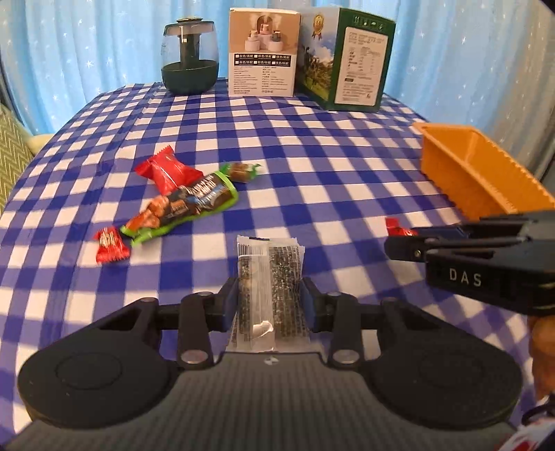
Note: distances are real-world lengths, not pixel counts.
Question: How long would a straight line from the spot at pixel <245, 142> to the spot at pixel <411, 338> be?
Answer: 31.3 centimeters

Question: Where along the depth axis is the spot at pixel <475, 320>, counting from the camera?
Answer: 16.9 centimeters

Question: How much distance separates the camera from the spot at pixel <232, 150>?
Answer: 31.9 centimeters

